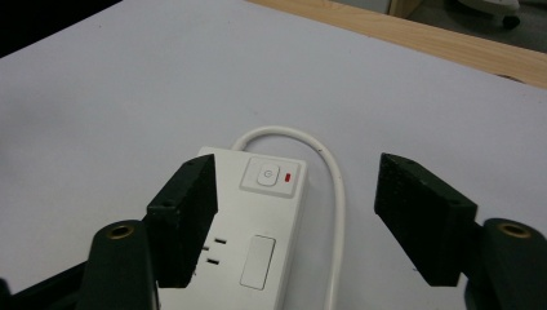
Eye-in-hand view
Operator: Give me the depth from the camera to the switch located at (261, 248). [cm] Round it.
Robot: It's 17 cm away.
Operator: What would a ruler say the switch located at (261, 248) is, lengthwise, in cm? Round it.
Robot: It comes to about 3 cm.
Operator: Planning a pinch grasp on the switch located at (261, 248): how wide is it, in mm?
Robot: 13 mm wide.
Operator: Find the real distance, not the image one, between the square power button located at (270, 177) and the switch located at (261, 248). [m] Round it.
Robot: About 0.05 m.
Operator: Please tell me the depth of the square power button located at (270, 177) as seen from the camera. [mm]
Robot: It's 194 mm away.
